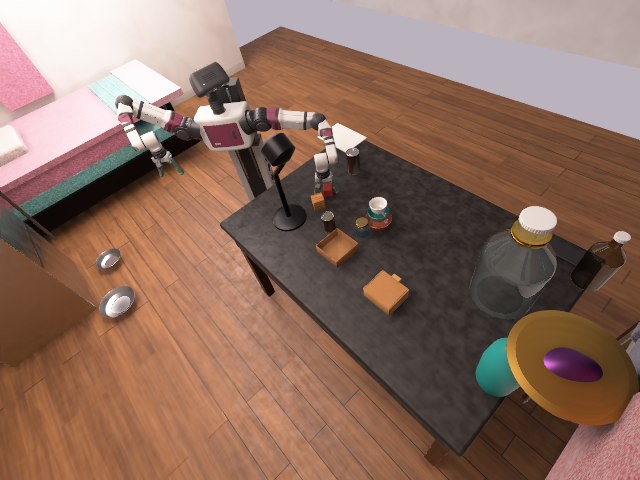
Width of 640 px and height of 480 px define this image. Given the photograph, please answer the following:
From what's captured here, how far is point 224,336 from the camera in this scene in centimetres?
229.4

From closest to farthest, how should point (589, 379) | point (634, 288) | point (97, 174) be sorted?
point (589, 379)
point (634, 288)
point (97, 174)

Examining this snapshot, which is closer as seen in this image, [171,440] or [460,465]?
[460,465]

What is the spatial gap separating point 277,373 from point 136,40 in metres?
3.72

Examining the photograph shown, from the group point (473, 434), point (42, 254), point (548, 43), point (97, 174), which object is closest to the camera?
point (473, 434)

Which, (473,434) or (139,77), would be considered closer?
(473,434)

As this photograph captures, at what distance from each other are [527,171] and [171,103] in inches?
154.96

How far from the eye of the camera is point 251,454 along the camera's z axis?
185.0cm

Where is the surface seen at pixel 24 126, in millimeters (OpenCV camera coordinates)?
(-2705, -1039, 3193)

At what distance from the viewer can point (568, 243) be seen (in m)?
1.48

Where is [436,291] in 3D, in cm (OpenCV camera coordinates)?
(48.0, 21.2, 143.7)

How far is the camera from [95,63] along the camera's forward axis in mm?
3550

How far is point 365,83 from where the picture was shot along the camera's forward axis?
396.6 centimetres

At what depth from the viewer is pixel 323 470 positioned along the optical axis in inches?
69.21

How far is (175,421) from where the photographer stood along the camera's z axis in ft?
6.60

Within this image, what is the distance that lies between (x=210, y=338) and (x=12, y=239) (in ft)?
4.27

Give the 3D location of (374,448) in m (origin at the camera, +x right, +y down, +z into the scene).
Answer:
(0.279, 1.066, 1.783)

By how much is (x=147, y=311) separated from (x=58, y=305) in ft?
1.82

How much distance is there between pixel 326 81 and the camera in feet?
13.53

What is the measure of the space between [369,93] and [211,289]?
2.70 meters

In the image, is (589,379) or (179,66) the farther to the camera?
(179,66)

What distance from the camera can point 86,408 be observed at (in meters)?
2.14

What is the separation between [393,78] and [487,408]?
3.68 metres
